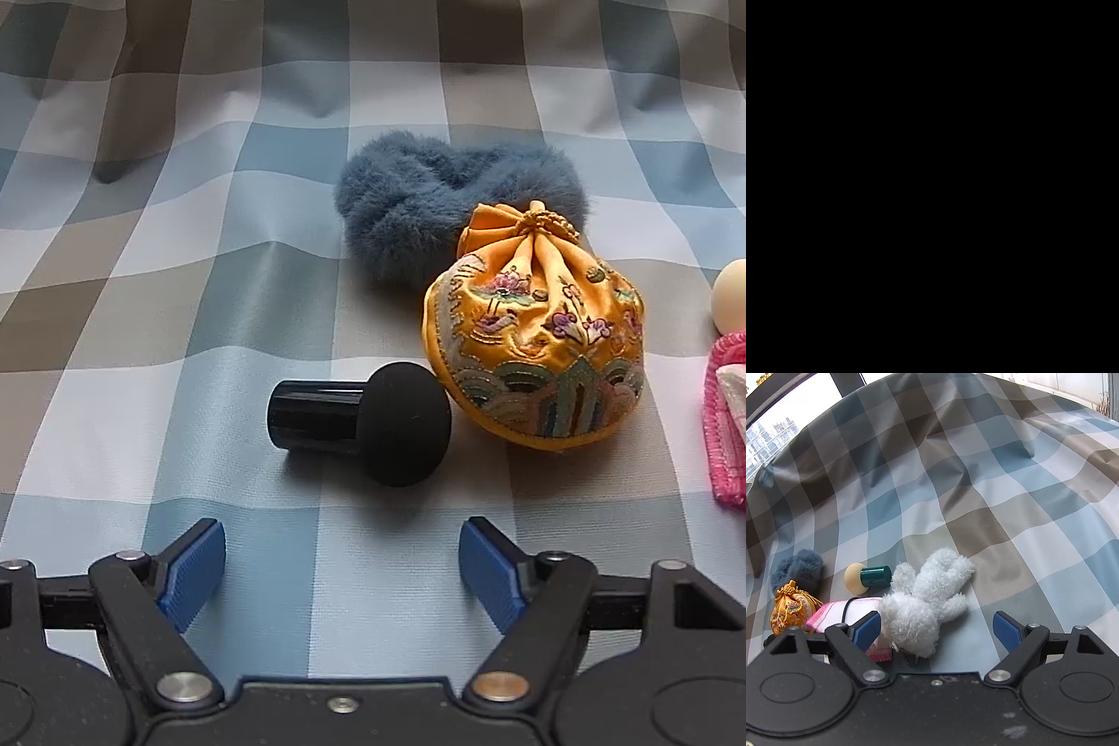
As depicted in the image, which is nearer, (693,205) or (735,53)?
(693,205)

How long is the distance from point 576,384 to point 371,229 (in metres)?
0.104

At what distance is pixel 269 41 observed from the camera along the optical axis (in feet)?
1.078

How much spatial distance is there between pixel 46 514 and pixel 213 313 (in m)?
0.107

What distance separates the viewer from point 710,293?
0.228m

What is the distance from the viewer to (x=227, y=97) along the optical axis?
0.329m

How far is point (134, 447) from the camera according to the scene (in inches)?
7.23

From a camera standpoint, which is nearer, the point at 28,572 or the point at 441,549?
the point at 28,572

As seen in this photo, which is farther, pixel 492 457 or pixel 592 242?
pixel 592 242

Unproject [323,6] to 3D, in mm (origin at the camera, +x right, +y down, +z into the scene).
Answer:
(-31, -263, 319)

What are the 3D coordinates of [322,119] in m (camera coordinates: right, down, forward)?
(-0.031, -0.166, 0.323)

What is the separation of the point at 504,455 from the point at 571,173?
0.124 meters

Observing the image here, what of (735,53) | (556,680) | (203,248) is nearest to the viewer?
(556,680)

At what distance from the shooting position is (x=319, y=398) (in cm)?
16.5

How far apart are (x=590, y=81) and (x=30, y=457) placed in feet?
1.331

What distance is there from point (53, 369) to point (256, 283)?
0.334 feet

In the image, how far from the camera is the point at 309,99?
32.8cm

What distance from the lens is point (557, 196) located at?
0.656 feet

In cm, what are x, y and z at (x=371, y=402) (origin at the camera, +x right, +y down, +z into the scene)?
(0.0, 0.8, 15.7)

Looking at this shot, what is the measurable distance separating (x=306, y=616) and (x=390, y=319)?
0.122m

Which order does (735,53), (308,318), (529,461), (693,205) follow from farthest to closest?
(735,53)
(693,205)
(308,318)
(529,461)

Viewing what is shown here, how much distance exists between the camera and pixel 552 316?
0.491ft

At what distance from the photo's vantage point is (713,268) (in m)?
0.241
